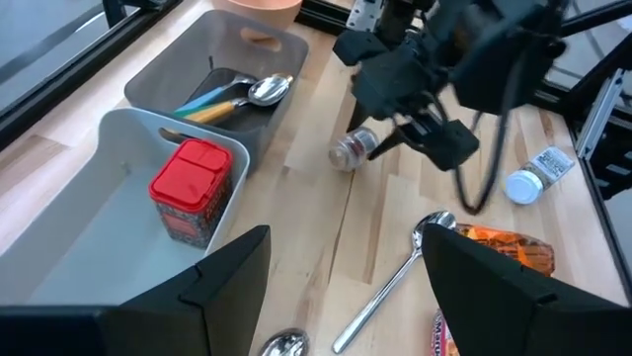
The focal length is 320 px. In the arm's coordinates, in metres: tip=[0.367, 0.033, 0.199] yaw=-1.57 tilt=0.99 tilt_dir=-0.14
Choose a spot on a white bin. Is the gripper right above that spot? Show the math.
White bin: at (90, 227)
Spot straight below the gripper: (281, 343)
Gap right in the picture ≈ -0.186 m
Gap up in the picture ≈ 0.091 m
Picture right, in the arm's axes = (cos(yaw), sin(yaw)) = (cos(-1.57), sin(-1.57)) = (0.001, -1.000)
Picture up, in the arm's axes = (-sin(yaw), cos(yaw)) = (1.000, 0.001)
Move = gap right × picture right + gap up × picture up = -0.186 × (0.001, -1.000) + 0.091 × (1.000, 0.001) = (0.091, 0.186) m
Goal = tip + move = (0.367, 0.033) + (0.091, 0.186) = (0.458, 0.219) m
Length of the move = √(0.091² + 0.186²) = 0.207 m
Lined up (within 0.02 m)? 0.207 ≥ 0.02, so no
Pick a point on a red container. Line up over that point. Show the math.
Red container: at (195, 188)
Spot straight below the gripper: (281, 343)
Gap right in the picture ≈ -0.084 m
Gap up in the picture ≈ 0.096 m
Picture right, in the arm's axes = (cos(yaw), sin(yaw)) = (cos(-1.57), sin(-1.57)) = (0.001, -1.000)
Picture up, in the arm's axes = (-sin(yaw), cos(yaw)) = (1.000, 0.001)
Move = gap right × picture right + gap up × picture up = -0.084 × (0.001, -1.000) + 0.096 × (1.000, 0.001) = (0.096, 0.084) m
Goal = tip + move = (0.367, 0.033) + (0.096, 0.084) = (0.463, 0.117) m
Length of the move = √(0.096² + 0.084²) = 0.128 m
Lined up before moving (within 0.02 m)? 0.128 ≥ 0.02, so no
